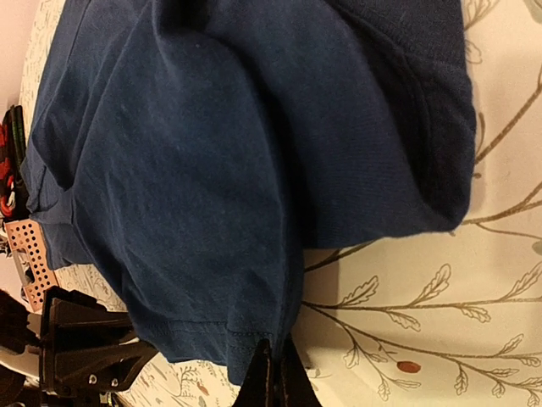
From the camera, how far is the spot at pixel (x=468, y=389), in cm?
6.6 centimetres.
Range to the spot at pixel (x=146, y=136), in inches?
4.3 inches.
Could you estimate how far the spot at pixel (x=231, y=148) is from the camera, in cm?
8.6 centimetres.
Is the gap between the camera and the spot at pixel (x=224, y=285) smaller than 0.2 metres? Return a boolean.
True
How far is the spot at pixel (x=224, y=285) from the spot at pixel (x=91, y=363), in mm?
124 millimetres.
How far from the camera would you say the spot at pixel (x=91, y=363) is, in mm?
140 millimetres.
